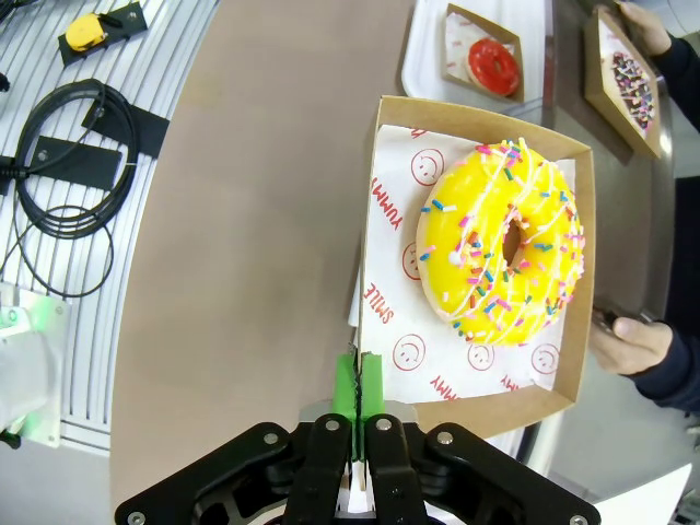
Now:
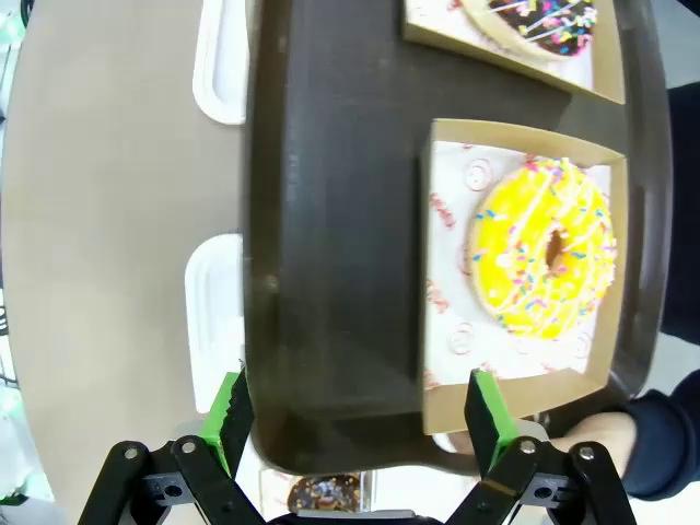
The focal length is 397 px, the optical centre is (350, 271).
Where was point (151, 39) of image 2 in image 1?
[363, 22]
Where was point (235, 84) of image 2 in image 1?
[426, 83]
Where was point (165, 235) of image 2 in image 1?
[352, 170]
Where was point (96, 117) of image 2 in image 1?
[310, 58]
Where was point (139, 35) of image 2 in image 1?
[354, 14]
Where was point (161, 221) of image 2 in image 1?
[351, 158]
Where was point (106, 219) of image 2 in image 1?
[302, 140]
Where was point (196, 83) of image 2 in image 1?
[406, 69]
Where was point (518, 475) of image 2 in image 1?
on the gripper
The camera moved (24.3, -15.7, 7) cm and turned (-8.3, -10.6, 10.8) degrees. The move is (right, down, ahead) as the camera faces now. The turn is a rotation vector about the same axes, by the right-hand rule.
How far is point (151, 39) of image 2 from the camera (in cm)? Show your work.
In image 1: (363, 22)
Lens distortion: too large to triangulate
Estimated depth ~ 33.8 cm
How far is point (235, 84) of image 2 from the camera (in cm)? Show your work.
In image 1: (426, 83)
Lens distortion: too large to triangulate
Estimated depth ~ 35.0 cm
